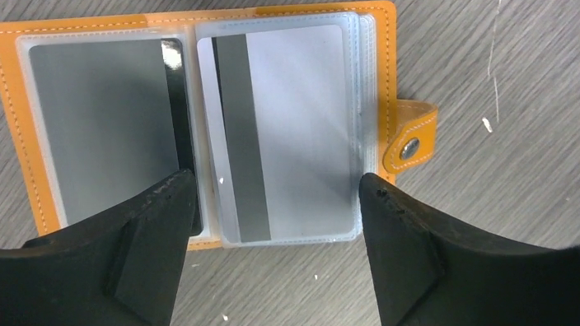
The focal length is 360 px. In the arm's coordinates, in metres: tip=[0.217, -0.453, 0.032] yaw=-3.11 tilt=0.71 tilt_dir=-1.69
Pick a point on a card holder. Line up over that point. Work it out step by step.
Card holder: at (239, 95)
Where the gripper would land: (275, 177)
Offset right in the image ≈ -0.015 m
Offset up in the image ≈ 0.035 m
Image right, in the arm's axes = (cos(yaw), sin(yaw)) = (cos(-3.11), sin(-3.11)) = (-1.000, -0.032)
Image up, in the arm's axes = (-sin(yaw), cos(yaw)) = (0.032, -1.000)
Move = offset right × image right + offset up × image up = -0.015 × (-1.000, -0.032) + 0.035 × (0.032, -1.000) = (0.016, -0.035) m
Goal = tip + move = (0.217, -0.453) + (0.016, -0.035) = (0.233, -0.488) m
Length of the move = √(0.016² + (-0.035)²) = 0.038 m
Lined up to begin with (within 0.02 m)? 0.038 ≥ 0.02, so no
